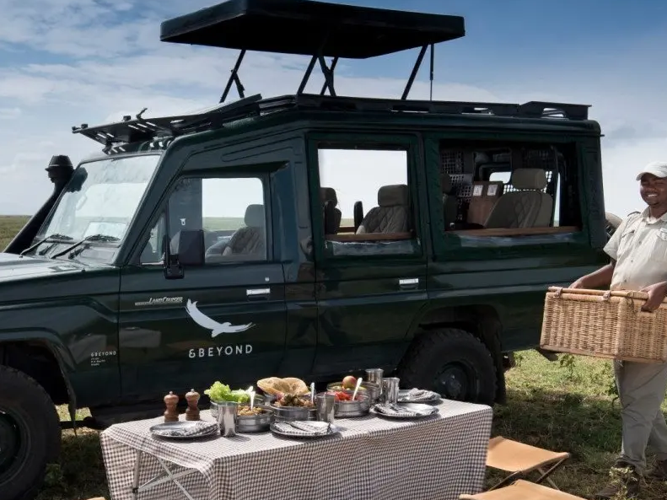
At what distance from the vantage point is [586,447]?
24.9ft

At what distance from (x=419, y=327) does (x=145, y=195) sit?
252cm

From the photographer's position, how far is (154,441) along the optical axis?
4.35 meters

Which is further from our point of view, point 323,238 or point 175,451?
point 323,238

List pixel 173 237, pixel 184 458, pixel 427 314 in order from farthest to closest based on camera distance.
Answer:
pixel 427 314 → pixel 173 237 → pixel 184 458

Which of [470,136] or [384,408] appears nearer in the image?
[384,408]

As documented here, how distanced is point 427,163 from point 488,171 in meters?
1.28

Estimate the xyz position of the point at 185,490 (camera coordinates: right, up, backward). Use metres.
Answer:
(-0.69, -1.13, -4.43)

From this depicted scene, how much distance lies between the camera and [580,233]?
8.25m

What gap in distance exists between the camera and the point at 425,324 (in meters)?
7.41

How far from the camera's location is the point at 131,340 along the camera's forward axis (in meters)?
5.83

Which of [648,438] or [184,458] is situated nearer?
[184,458]

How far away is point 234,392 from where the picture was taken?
464 cm

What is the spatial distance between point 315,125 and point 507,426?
10.8 feet

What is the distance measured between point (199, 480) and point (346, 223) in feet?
11.7

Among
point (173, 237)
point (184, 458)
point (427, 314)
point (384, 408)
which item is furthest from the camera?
point (427, 314)

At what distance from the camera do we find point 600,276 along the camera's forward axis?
6942mm

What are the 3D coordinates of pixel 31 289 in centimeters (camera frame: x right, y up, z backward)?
(-179, -23, -555)

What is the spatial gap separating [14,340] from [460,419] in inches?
103

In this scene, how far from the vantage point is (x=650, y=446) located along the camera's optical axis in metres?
6.82

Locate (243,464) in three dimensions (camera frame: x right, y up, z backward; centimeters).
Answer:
(-38, -91, -404)

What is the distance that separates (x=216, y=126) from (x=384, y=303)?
1.75 metres

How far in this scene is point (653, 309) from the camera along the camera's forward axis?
612 cm
